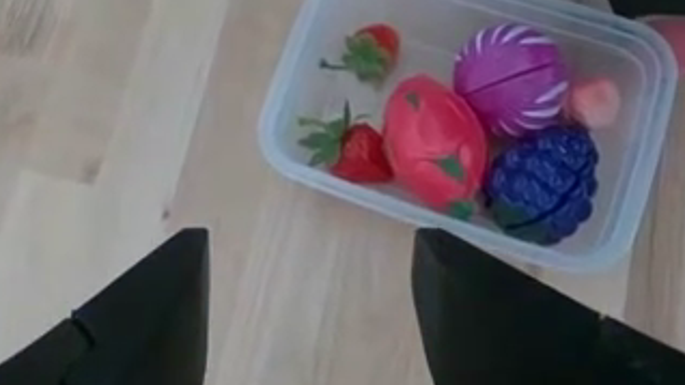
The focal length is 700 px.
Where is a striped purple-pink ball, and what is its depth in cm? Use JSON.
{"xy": [509, 65], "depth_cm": 32.5}
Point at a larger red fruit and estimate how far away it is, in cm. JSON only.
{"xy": [431, 130], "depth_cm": 32.0}
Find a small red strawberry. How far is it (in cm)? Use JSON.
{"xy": [373, 44], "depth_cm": 37.1}
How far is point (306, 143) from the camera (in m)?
0.362
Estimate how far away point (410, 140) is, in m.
0.325
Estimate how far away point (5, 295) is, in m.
0.384
